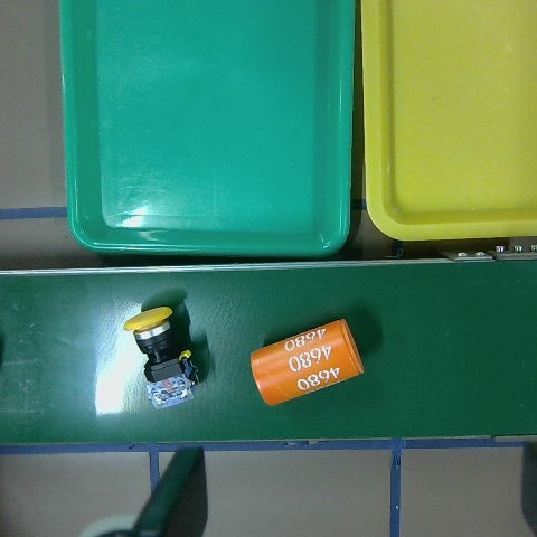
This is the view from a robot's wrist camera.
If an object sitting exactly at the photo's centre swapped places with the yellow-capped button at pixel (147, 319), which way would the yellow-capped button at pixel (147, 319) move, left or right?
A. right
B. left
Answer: A. right
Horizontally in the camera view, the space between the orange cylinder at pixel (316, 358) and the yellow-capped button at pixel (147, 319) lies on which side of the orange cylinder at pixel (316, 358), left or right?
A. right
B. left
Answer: B. left
